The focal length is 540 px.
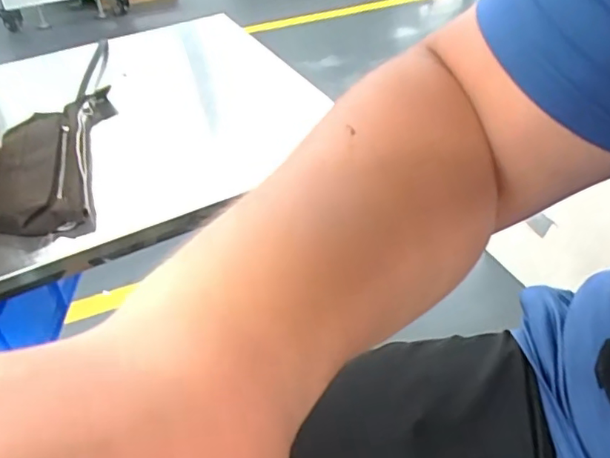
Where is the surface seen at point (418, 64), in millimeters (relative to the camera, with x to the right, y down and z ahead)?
(59, -85, 289)

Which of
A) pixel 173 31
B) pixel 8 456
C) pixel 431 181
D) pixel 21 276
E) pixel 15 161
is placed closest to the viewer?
pixel 8 456

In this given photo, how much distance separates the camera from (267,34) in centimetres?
230.5

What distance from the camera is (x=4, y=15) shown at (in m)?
2.411

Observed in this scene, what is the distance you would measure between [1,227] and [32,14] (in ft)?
6.717

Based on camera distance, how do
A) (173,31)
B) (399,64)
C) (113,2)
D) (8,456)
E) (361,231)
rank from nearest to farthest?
1. (8,456)
2. (361,231)
3. (399,64)
4. (173,31)
5. (113,2)

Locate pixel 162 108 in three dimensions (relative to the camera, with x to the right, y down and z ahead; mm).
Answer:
(-239, -201, 917)

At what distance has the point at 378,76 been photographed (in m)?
0.282

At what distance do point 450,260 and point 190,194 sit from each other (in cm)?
77.7

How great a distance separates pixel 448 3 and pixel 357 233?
9.002ft

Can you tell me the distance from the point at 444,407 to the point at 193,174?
0.725m

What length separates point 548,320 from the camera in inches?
14.43

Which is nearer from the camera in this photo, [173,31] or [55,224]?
[55,224]

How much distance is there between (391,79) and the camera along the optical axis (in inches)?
10.94

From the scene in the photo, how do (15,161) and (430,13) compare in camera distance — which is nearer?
(15,161)

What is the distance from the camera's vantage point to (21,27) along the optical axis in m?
2.317

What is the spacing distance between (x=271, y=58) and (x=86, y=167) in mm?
383

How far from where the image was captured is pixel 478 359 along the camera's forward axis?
0.351 m

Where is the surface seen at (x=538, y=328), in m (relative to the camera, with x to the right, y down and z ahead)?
(0.157, 0.067, 0.367)

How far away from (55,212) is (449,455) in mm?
466

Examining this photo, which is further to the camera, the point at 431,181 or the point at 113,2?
the point at 113,2

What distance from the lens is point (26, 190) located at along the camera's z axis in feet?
1.982

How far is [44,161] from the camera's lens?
2.134 feet
